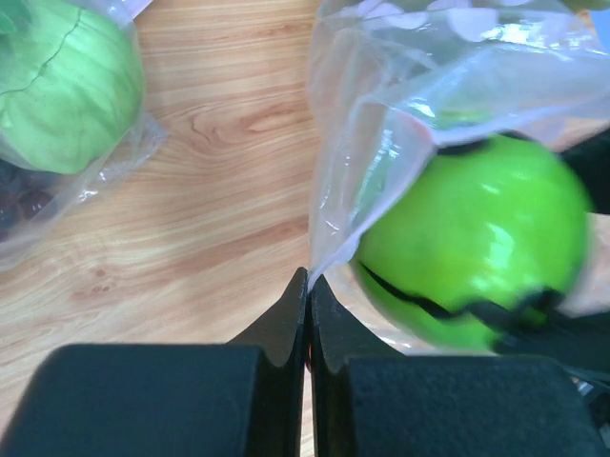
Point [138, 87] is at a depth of 21 centimeters.
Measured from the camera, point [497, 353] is 12 centimeters away.
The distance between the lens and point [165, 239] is 27 centimeters.
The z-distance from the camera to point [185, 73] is 30 centimeters.
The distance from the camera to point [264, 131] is 32 centimeters.
